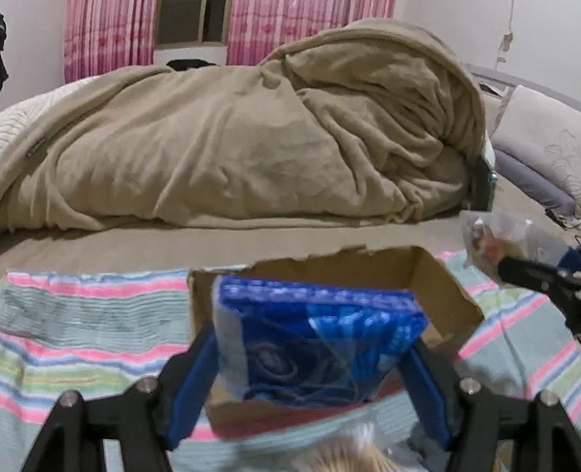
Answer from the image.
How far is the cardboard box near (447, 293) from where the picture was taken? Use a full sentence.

The cardboard box near (447, 293) is at a depth of 273 mm.

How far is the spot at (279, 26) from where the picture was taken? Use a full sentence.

The spot at (279, 26) is at a depth of 2140 mm.

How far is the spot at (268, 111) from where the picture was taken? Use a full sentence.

The spot at (268, 111) is at a depth of 481 mm.

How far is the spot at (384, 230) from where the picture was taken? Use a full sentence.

The spot at (384, 230) is at a depth of 526 mm.

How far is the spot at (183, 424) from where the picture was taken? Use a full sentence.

The spot at (183, 424) is at a depth of 65 mm.

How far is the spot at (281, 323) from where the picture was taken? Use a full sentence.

The spot at (281, 323) is at a depth of 88 mm.

